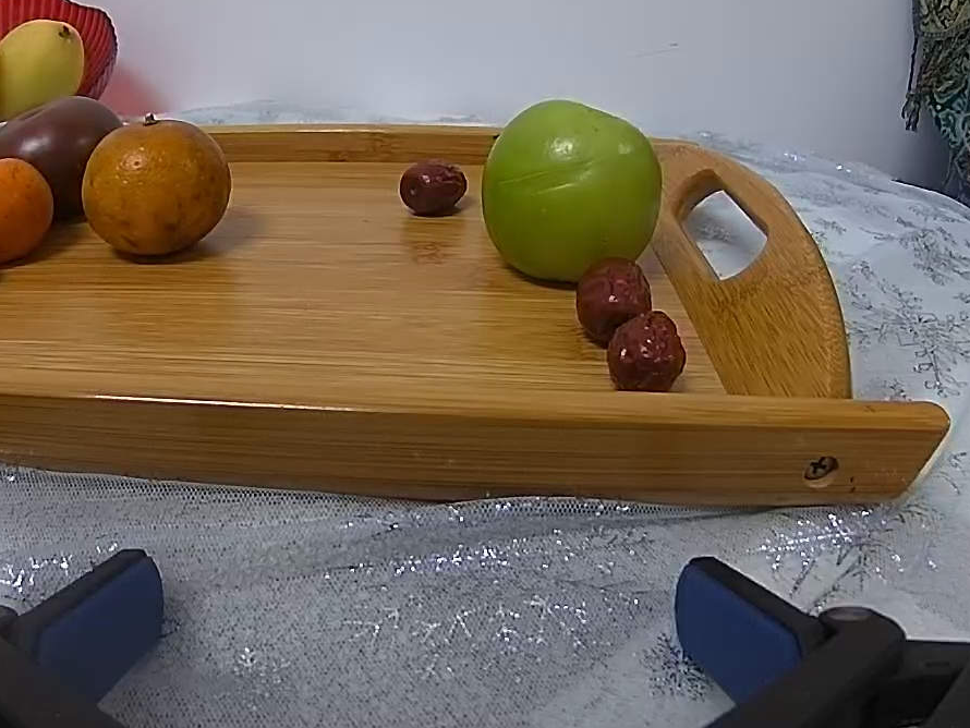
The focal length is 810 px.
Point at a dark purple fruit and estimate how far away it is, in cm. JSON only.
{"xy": [610, 291], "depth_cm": 21.6}
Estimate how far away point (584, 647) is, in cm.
14.7
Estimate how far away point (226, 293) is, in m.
0.25
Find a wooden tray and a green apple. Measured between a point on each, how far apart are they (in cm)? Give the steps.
Wooden tray: at (338, 340), depth: about 22.7 cm
Green apple: at (574, 178), depth: about 23.5 cm
Offset in the image plane: about 8.5 cm
Depth offset = 23.5 - 22.7 = 0.8 cm
Straight-line distance = sqrt(offset in the image plane^2 + depth offset^2) = sqrt(8.5^2 + 0.8^2) = 8.5 cm
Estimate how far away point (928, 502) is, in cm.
17.4
